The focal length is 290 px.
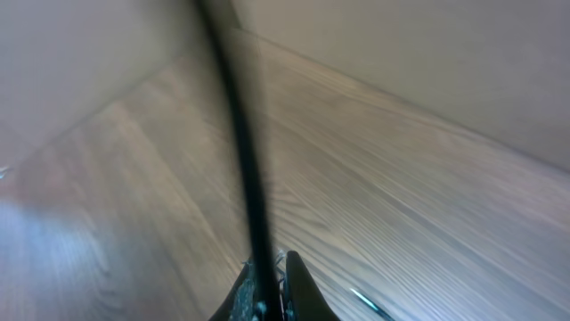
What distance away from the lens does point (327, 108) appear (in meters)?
0.531

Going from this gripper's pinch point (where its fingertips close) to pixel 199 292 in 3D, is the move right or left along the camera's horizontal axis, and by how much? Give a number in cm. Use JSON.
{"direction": "left", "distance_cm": 11.1}

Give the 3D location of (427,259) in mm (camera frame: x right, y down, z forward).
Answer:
(171, 119, 338)

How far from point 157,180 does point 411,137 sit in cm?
44.8

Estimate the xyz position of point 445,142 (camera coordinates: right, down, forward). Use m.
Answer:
(0.242, -0.025, 0.425)

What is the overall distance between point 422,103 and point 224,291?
41.5 cm

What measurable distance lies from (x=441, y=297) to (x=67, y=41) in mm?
848

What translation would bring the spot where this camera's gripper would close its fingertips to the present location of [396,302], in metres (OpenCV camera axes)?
(0.128, 0.126, 0.226)

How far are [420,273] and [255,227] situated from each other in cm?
22.3

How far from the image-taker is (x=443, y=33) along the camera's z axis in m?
0.369

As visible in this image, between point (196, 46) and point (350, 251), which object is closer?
point (350, 251)

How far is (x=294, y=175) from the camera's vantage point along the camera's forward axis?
1.516 feet

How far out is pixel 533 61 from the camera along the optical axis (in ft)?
1.023

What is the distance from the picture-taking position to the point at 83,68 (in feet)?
2.265

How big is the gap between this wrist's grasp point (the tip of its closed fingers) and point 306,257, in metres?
0.300

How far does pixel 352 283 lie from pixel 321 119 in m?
0.282

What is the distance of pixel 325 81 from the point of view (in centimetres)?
57.7

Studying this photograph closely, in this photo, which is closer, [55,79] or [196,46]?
[55,79]

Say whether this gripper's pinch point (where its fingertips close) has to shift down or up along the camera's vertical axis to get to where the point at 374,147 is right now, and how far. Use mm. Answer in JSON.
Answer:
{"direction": "up", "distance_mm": 53}

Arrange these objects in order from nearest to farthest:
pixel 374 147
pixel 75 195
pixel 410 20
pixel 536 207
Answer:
1. pixel 536 207
2. pixel 410 20
3. pixel 374 147
4. pixel 75 195

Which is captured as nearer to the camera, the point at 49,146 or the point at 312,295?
the point at 312,295

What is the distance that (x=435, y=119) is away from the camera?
0.453 metres

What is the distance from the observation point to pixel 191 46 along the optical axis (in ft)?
2.690

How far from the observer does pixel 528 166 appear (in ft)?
1.218

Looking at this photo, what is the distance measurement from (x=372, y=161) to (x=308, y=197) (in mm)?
112

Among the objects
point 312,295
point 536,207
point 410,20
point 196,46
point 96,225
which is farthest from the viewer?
point 196,46

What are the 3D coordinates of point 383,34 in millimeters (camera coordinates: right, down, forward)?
(156, -192, 442)
